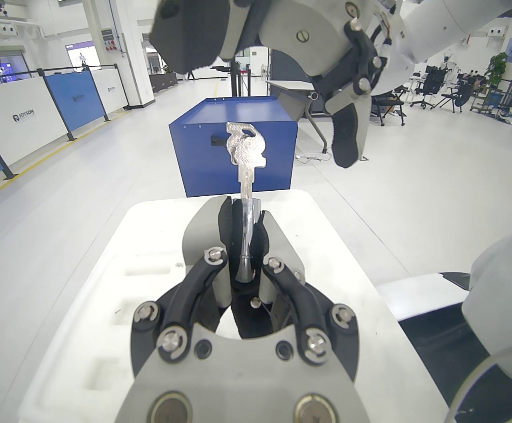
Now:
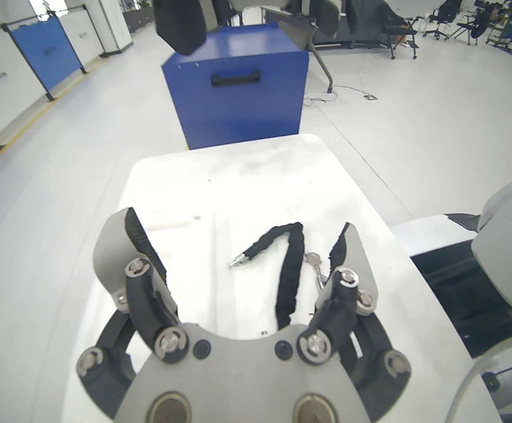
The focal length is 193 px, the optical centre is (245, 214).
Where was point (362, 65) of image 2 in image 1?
hidden
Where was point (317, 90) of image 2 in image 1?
[313, 150]
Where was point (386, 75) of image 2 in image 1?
[376, 140]
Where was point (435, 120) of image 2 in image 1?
[424, 180]
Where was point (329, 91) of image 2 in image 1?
[323, 152]
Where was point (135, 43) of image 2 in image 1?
[157, 101]
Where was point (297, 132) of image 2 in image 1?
[288, 187]
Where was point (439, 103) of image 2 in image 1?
[428, 165]
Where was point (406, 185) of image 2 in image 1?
[400, 241]
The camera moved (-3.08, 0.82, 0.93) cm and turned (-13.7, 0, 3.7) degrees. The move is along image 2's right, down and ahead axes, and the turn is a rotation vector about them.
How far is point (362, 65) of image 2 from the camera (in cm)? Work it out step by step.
Same point in image 1: hidden, so can't triangulate
Depth by eye ≈ 274.9 cm
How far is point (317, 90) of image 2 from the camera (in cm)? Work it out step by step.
Same point in image 1: (313, 150)
Lens distortion: small
With the camera's turn undone = (313, 150) rotated by (13.7, 0, -3.7) degrees = (315, 88)
Parallax in x = 315 - 317 = -2 px, too small to triangulate
Depth by eye ≈ 226.4 cm
